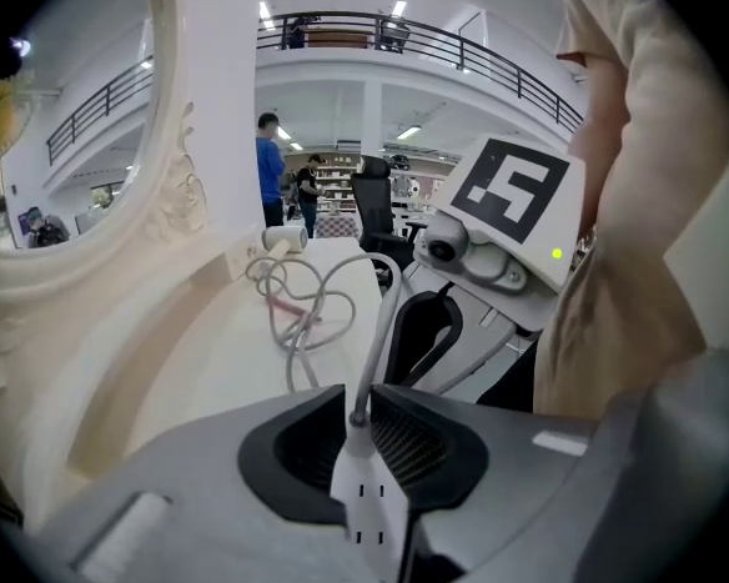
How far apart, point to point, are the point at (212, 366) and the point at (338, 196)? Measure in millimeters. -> Approx. 4692 mm.
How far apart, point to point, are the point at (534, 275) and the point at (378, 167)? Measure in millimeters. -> Approx. 1635 mm.
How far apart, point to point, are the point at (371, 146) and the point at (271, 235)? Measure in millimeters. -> Approx. 2623 mm.
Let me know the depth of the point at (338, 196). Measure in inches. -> Approx. 166.0 in.
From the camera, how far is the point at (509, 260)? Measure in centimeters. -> Approx. 9.1 cm.
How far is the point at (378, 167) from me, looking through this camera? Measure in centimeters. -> Approx. 137.8 cm.
